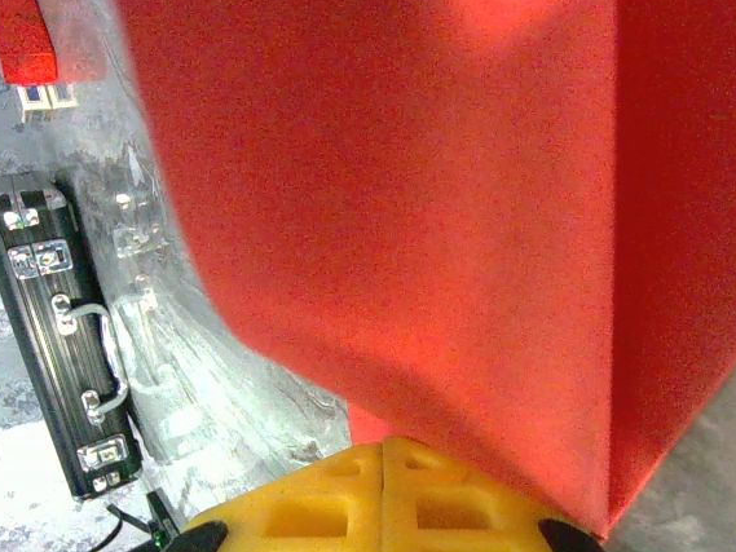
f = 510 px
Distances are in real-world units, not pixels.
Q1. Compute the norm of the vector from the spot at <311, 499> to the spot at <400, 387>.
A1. 26 millimeters

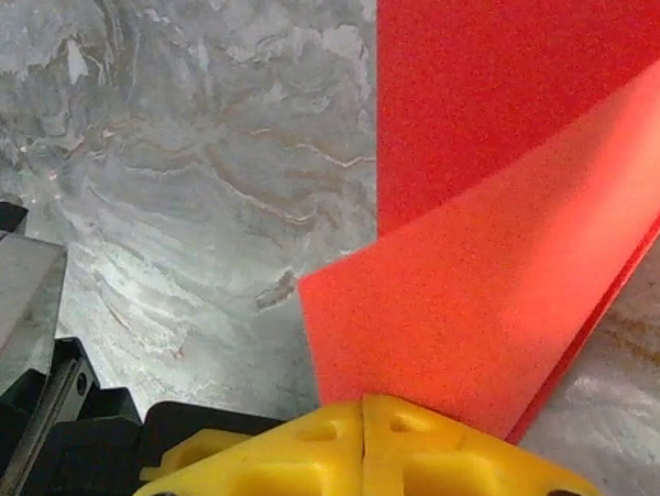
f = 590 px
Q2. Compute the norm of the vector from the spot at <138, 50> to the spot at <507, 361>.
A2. 163 millimeters

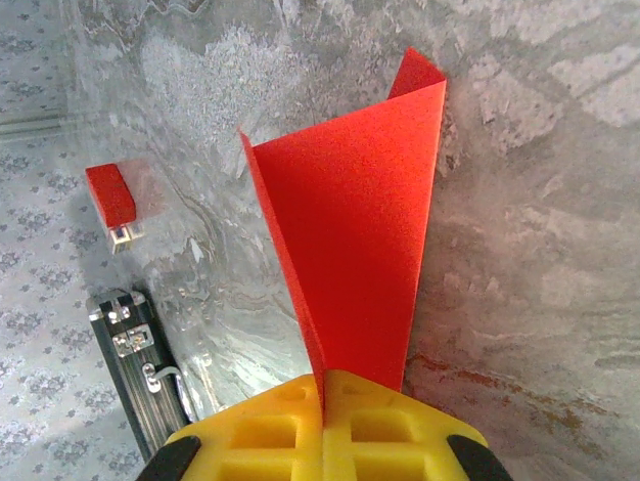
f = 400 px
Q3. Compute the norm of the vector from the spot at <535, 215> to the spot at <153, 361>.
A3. 495 millimeters

